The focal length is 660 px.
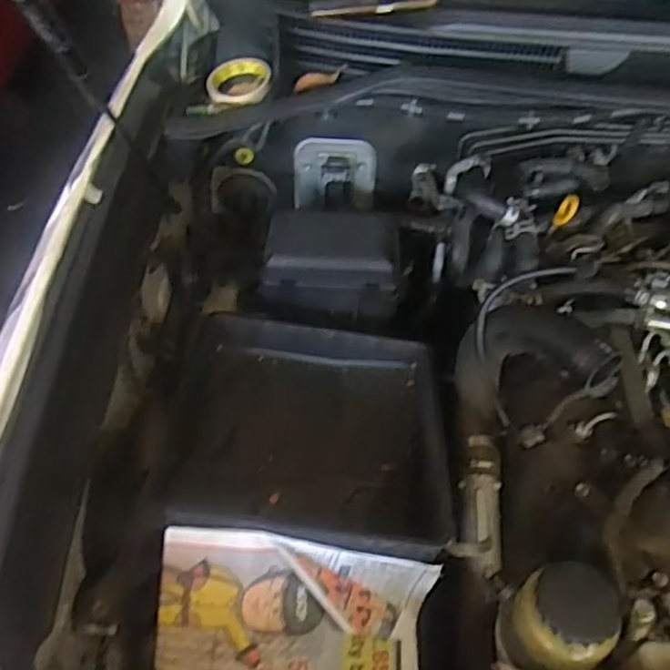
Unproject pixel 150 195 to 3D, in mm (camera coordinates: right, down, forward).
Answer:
(-225, -171, 802)

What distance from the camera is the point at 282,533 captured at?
635 millimetres

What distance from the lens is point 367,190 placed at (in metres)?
1.052

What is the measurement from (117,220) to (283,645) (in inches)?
18.42

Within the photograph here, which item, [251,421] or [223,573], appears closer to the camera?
[223,573]

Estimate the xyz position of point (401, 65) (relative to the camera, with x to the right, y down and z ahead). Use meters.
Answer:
(0.087, -0.350, 0.853)

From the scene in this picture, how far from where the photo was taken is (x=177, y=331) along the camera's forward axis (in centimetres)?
86.2

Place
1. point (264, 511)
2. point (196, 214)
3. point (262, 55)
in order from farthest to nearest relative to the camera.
point (196, 214), point (262, 55), point (264, 511)

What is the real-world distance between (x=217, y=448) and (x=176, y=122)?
17.07 inches

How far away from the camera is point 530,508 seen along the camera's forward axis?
0.764 meters

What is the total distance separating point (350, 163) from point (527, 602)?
690 millimetres

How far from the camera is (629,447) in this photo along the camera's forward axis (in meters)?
0.732

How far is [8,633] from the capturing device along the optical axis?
49.0cm

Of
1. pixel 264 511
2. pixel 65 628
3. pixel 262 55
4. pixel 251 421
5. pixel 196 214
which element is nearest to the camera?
pixel 65 628

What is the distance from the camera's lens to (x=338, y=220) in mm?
857

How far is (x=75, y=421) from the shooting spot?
0.626 m

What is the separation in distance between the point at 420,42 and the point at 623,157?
0.370 metres

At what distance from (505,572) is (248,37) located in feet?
2.576

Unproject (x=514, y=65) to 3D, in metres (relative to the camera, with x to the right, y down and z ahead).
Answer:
(0.223, -0.335, 0.816)

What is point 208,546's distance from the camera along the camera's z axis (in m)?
0.626

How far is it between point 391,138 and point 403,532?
0.554m

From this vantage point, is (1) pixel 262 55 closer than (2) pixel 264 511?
No

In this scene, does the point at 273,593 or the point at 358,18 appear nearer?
the point at 273,593
